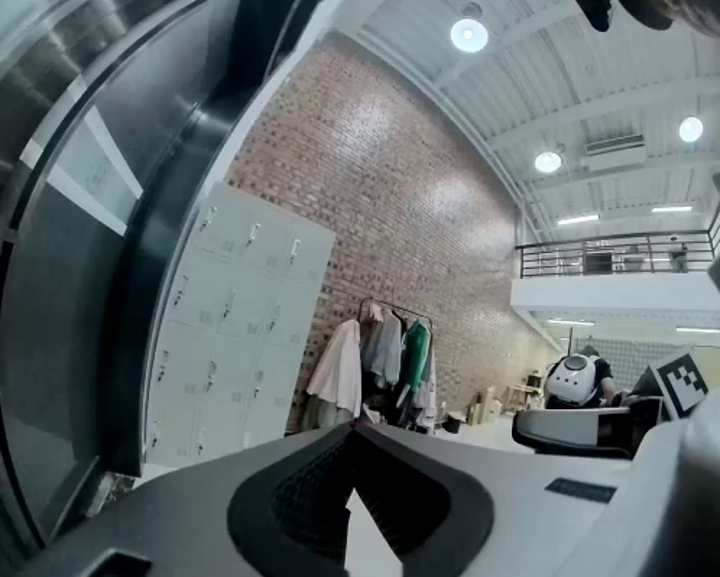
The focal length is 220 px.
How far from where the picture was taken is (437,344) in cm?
289.7

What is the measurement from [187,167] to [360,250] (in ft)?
5.406

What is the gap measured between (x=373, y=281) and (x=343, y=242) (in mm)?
523

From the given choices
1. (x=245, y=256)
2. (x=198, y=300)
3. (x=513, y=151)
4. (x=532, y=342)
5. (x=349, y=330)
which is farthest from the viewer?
(x=532, y=342)

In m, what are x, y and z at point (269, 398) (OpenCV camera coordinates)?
(-0.596, 0.715, 1.254)

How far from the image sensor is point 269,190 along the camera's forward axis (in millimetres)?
1757

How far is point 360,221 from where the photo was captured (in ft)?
7.478

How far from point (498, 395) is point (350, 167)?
213.99 inches

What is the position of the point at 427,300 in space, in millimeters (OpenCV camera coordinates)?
(887, 144, 2809)

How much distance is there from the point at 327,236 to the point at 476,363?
3.554 metres

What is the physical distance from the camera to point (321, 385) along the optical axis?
163.9cm

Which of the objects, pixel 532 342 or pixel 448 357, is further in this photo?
pixel 532 342

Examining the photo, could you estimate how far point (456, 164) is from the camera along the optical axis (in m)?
3.571

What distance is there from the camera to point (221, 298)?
3.786 feet

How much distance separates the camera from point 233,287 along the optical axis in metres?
1.196

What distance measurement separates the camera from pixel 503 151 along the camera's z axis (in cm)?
449.9

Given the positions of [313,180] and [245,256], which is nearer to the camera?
[245,256]

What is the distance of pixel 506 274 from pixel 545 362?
16.333 ft

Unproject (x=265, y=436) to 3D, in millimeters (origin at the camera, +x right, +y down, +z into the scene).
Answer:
(-647, 994, 1209)

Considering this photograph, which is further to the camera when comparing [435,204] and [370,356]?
[435,204]

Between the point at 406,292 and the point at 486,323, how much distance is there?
230.4 centimetres

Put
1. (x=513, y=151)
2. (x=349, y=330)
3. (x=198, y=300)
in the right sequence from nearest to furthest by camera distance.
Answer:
(x=198, y=300) < (x=349, y=330) < (x=513, y=151)

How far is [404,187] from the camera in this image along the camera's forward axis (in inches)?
106.59
